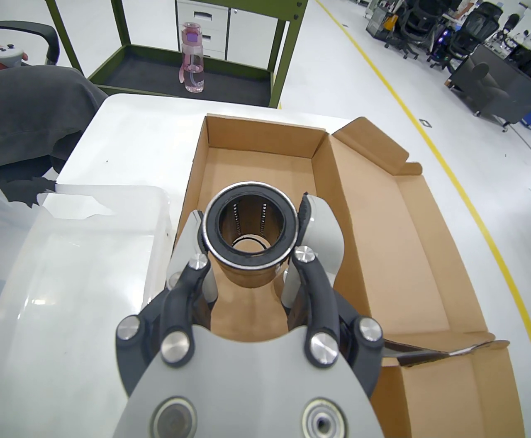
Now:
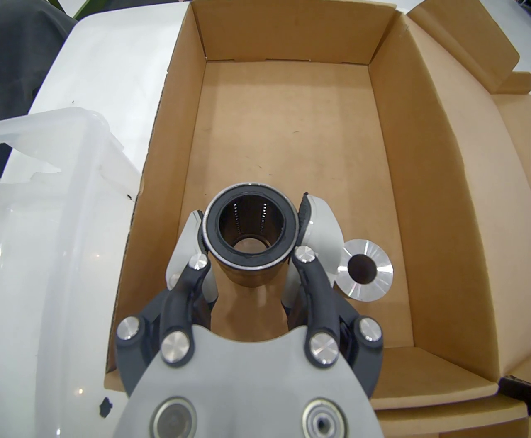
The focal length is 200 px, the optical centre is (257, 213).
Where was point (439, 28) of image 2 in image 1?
[351, 142]
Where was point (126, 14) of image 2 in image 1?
[149, 99]
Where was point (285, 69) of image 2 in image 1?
[260, 157]
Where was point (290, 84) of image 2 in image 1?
[263, 167]
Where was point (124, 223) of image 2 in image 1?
[146, 252]
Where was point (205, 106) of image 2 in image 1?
[207, 177]
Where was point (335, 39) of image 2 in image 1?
[291, 144]
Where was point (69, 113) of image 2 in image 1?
[147, 187]
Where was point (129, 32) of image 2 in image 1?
[152, 115]
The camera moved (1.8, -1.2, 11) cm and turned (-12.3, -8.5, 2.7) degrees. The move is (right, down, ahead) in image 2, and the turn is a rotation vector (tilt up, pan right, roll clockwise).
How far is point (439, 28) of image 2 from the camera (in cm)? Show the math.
Match in image 1: (351, 142)
Lens distortion: too large to triangulate
Depth ≈ 18.0 cm
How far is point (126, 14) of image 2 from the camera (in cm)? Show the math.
Match in image 1: (149, 99)
Lens distortion: too large to triangulate
Depth ≈ 28.8 cm
